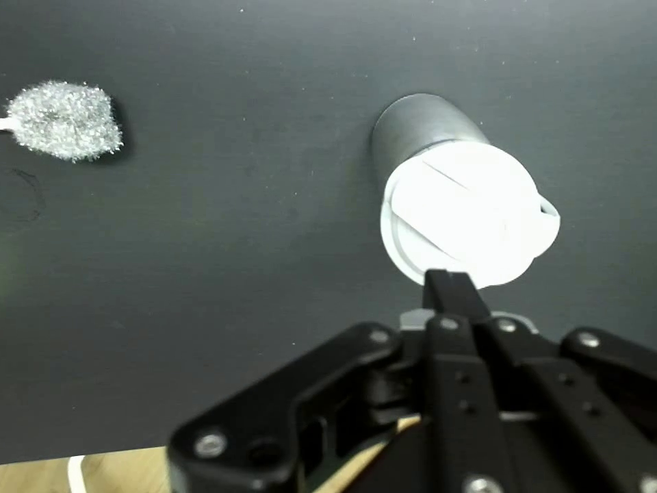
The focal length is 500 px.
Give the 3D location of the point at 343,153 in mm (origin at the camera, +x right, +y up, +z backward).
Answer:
(15, 93, -502)

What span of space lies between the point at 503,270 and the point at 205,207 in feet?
1.134

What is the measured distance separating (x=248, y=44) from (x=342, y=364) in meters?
0.426

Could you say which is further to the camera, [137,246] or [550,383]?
[137,246]

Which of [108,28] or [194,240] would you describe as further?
[194,240]

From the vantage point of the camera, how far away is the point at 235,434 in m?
0.089

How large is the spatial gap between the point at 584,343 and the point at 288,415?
72 mm

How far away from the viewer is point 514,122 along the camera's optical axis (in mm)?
478

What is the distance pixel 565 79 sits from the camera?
460 mm

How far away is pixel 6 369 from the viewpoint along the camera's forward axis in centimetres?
63.0

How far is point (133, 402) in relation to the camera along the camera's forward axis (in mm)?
638

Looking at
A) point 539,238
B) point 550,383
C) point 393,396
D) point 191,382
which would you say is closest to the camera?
point 550,383

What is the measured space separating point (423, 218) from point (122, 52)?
0.364 metres

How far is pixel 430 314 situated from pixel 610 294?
484 mm

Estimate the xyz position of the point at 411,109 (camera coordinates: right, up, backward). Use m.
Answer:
(0.068, 0.113, -0.409)

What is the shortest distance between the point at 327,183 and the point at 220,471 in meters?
0.445

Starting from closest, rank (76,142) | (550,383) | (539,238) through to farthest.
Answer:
1. (550,383)
2. (539,238)
3. (76,142)

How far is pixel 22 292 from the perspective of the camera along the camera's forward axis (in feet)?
1.927

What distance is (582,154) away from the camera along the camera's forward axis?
1.591 ft

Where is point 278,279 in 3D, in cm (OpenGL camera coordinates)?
(-5.5, -3.7, -56.1)

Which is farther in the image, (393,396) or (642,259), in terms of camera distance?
(642,259)

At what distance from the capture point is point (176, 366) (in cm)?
61.3

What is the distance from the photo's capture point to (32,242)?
56.3 centimetres
